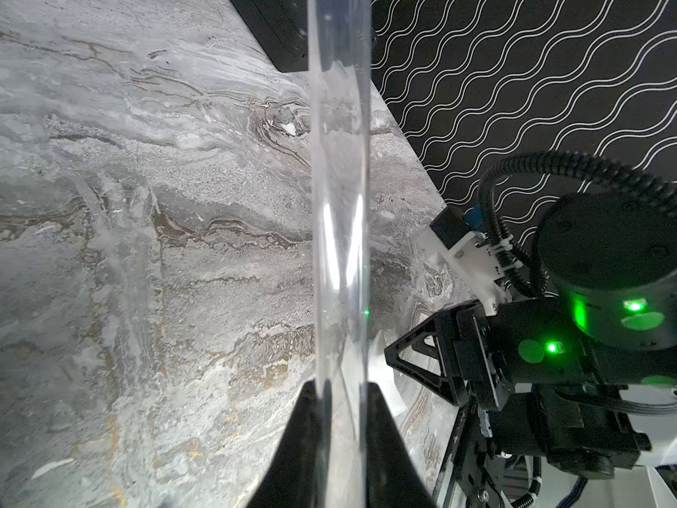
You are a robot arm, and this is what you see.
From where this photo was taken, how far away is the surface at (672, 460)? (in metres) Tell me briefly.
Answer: In camera coordinates, the surface at (672, 460) has a depth of 0.248 m.
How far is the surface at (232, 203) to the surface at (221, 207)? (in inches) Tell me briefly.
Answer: The real-world distance between the surface at (232, 203) and the surface at (221, 207) is approximately 0.4 in.
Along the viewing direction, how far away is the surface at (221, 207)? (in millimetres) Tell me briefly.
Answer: In this image, the depth of the surface at (221, 207) is roughly 257 mm.
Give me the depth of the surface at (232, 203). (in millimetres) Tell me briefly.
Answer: The surface at (232, 203) sits 264 mm from the camera.
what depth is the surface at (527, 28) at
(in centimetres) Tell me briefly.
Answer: Looking through the camera, the surface at (527, 28) is about 43.3 cm away.
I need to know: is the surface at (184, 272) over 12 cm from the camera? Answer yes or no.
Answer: Yes
